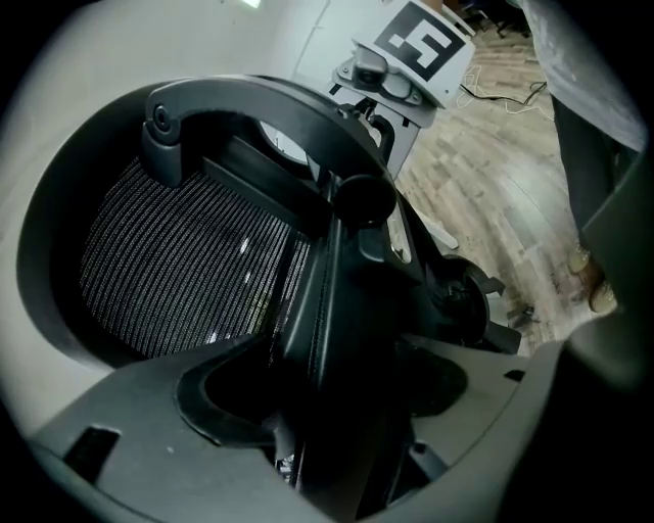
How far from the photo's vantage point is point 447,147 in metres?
1.450

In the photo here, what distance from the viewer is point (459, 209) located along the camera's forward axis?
121.2 cm

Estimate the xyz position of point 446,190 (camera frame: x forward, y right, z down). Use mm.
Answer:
(1408, 1339, -785)

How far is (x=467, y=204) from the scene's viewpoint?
1132mm

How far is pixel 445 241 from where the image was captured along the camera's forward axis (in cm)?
113.5

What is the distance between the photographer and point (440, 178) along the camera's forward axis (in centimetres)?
150.5

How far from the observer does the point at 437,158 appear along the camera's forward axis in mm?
1589

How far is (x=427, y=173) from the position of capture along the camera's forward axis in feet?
5.708

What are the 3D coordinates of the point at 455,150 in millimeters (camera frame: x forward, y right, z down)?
(1324, 1560, -1338)

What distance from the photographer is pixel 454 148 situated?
1338 millimetres

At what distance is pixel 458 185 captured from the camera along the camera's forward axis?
1259mm
